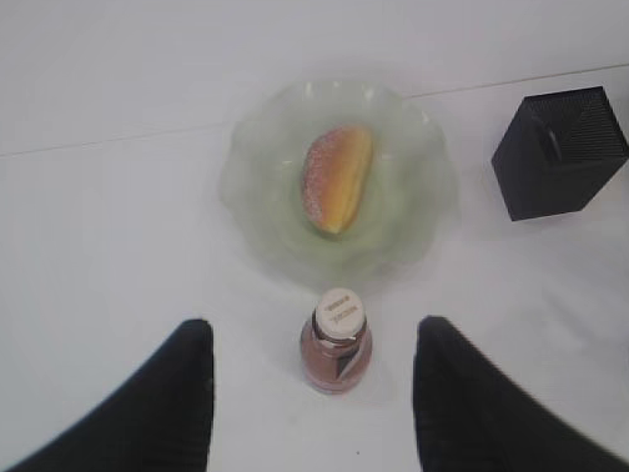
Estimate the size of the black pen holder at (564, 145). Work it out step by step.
Real size ~ 12.1 cm
Edge pixels: (493, 163), (625, 142)
Apparent size = sqrt((625 - 493)**2 + (163 - 142)**2) = 134 px
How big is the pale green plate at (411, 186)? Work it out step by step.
Real size ~ 21.3 cm
Edge pixels: (246, 239), (434, 123)
Apparent size = sqrt((434 - 246)**2 + (239 - 123)**2) = 221 px
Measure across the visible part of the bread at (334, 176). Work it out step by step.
Real size ~ 5.8 cm
Edge pixels: (303, 168), (363, 184)
Apparent size = sqrt((363 - 303)**2 + (184 - 168)**2) = 62 px
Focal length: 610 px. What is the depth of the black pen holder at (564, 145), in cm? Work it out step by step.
Depth = focal length * real size / apparent size = 610 * 12.1 / 134 = 55.1 cm
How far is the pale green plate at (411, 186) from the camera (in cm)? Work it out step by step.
Depth = focal length * real size / apparent size = 610 * 21.3 / 221 = 58.8 cm
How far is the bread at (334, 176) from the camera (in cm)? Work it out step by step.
Depth = focal length * real size / apparent size = 610 * 5.8 / 62 = 57.1 cm
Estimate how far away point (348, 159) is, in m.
0.569
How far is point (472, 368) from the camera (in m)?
0.096
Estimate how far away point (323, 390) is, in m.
0.533
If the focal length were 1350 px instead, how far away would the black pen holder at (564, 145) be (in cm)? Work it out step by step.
Depth = focal length * real size / apparent size = 1350 * 12.1 / 134 = 121.9 cm
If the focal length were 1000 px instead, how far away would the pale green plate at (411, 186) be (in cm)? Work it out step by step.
Depth = focal length * real size / apparent size = 1000 * 21.3 / 221 = 96.4 cm
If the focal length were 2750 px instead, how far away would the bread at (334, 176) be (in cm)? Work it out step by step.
Depth = focal length * real size / apparent size = 2750 * 5.8 / 62 = 257.3 cm
